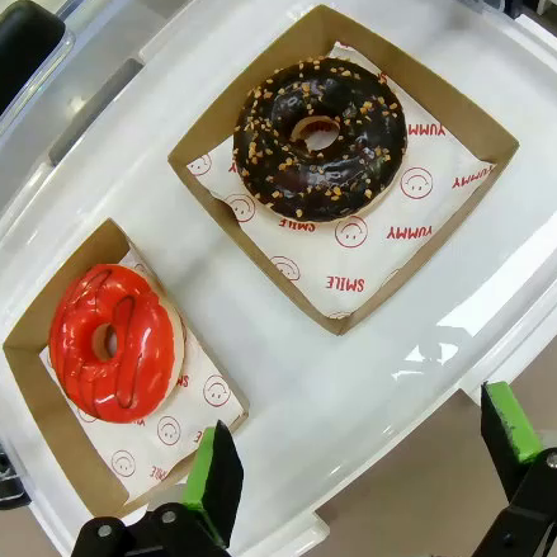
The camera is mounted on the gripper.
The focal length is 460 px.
How much jaw opening does the donut seen at (319, 185) require? (in m) Answer in JSON.
Answer: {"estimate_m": 0.088}
Give me the range from the camera to the donut seen at (319, 185). (in m) Answer in JSON.
Answer: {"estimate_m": 0.224}
